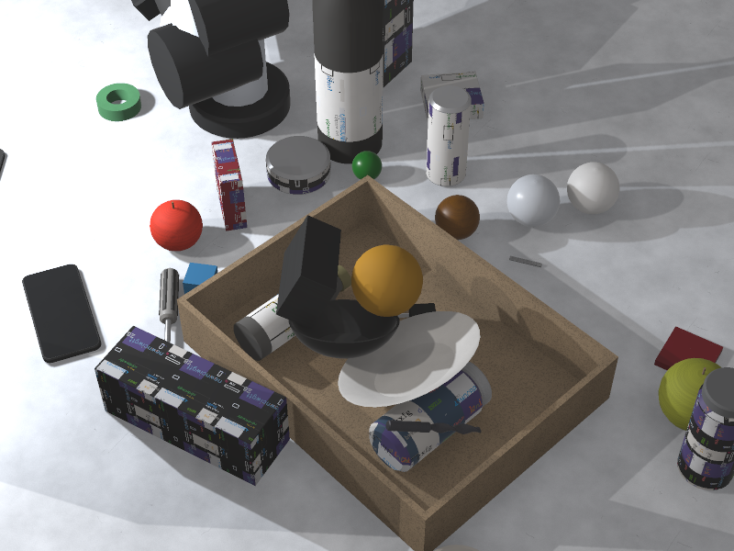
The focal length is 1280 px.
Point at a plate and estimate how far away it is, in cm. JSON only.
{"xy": [411, 360], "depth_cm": 144.5}
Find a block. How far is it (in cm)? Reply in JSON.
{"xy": [309, 272], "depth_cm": 141.0}
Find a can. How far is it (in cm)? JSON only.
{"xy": [448, 135], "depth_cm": 162.7}
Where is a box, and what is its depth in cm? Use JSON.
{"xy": [194, 404], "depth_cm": 136.1}
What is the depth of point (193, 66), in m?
1.650
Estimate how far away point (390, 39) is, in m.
1.788
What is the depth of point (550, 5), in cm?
196.8
